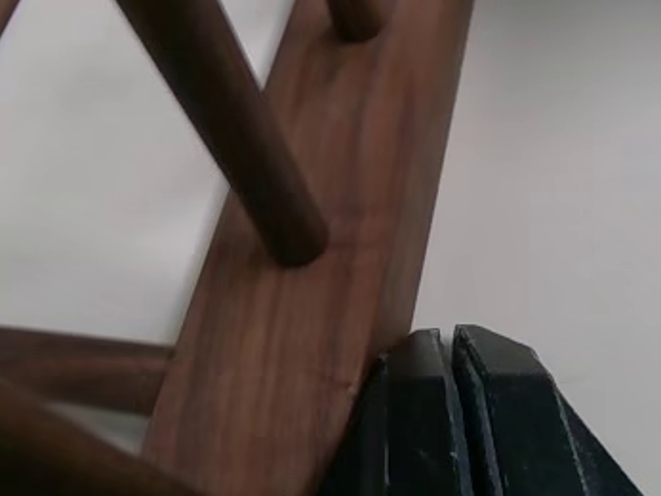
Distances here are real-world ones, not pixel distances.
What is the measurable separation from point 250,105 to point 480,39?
0.067 m

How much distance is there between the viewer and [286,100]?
0.364 feet

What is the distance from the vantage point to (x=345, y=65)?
0.111 meters

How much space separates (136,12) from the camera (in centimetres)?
6.3

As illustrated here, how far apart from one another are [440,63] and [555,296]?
39 mm

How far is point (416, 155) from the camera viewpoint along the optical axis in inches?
3.99

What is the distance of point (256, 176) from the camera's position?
0.261 ft

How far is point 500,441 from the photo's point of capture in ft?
0.219

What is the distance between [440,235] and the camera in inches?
4.33

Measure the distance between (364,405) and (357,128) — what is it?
42mm

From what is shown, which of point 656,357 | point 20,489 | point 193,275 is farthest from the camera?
point 193,275

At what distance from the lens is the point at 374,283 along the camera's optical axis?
3.57 inches

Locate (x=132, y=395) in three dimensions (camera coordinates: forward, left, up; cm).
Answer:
(10.2, 2.6, -2.0)

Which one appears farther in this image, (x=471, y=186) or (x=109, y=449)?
(x=471, y=186)

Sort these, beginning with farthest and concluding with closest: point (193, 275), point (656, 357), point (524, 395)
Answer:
point (193, 275)
point (656, 357)
point (524, 395)

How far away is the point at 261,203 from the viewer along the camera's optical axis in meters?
0.084

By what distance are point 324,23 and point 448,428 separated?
6.9 cm

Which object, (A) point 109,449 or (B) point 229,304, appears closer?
(A) point 109,449

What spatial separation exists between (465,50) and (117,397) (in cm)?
7.8

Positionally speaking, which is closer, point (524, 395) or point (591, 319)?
point (524, 395)

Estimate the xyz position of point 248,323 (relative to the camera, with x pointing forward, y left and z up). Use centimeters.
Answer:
(9.2, 1.0, -0.9)

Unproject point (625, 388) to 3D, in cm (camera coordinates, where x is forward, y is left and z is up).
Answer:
(9.3, -3.7, -1.8)
